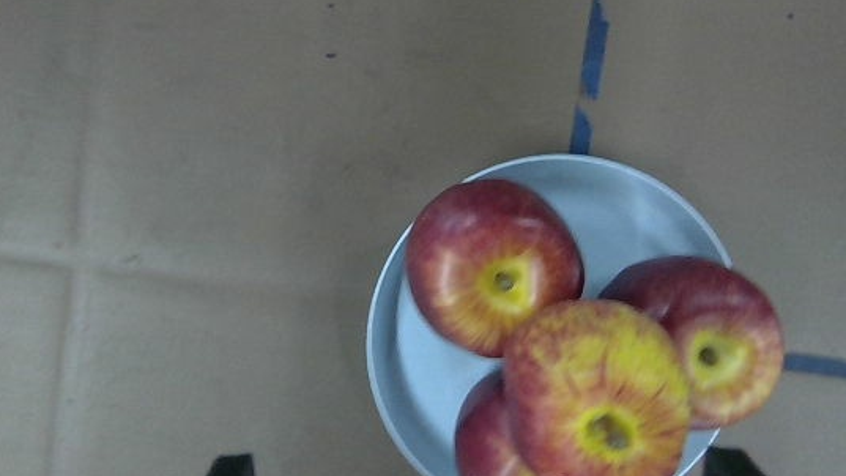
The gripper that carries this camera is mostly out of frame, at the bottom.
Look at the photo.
Q1. For this image, determine the depth of the silver plate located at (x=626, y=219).
(A) 109 millimetres
(B) 361 millimetres
(C) 198 millimetres
(D) 60 millimetres
A1. B

Q2. Operator here: in the gripper camera, should I jog up or down to aim at the silver plate?
(A) up
(B) down
A2. A

Q3. In the end effector's frame, where vertically is the apple located at (x=492, y=252) compared with the gripper's line of pointing?
(A) 23 millimetres down
(B) 23 millimetres up
A3. B

